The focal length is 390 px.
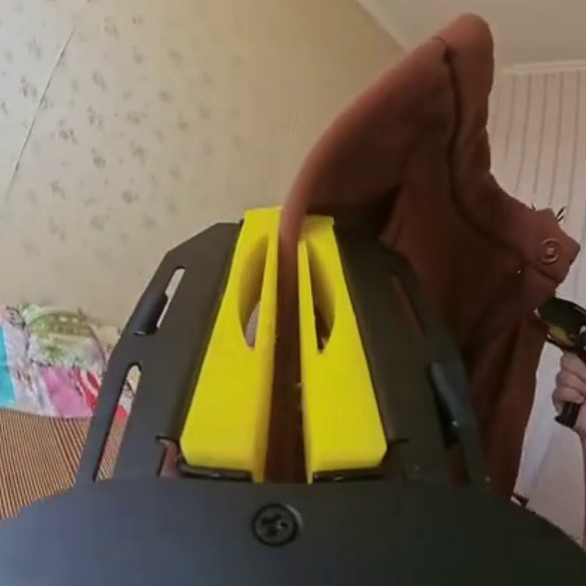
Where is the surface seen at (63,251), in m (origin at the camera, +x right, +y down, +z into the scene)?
(-1.259, -0.187, 1.961)

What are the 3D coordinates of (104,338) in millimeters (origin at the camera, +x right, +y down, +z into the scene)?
(-967, 260, 1927)

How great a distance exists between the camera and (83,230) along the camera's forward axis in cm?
199.2

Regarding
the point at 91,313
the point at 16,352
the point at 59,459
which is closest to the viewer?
the point at 59,459

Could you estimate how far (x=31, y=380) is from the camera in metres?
1.365

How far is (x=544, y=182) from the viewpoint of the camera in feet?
8.950

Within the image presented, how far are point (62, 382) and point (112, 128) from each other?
1349 mm

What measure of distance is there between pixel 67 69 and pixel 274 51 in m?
1.386

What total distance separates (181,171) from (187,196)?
0.159m

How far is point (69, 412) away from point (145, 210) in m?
1.271

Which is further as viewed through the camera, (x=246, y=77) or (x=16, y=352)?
(x=246, y=77)

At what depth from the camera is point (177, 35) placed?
1953 mm

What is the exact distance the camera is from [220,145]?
2349 millimetres

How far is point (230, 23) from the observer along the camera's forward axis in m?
2.121

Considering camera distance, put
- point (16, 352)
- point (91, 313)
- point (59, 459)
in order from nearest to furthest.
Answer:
point (59, 459) → point (16, 352) → point (91, 313)

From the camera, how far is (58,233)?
191.4cm

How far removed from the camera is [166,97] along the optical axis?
2.043m

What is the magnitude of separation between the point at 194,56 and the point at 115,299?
1538 mm

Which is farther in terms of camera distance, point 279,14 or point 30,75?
point 279,14

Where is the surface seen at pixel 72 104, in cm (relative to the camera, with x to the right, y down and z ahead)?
(-118.7, -95.2, 174.2)

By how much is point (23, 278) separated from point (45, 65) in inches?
44.85

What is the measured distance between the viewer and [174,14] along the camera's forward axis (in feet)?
6.220
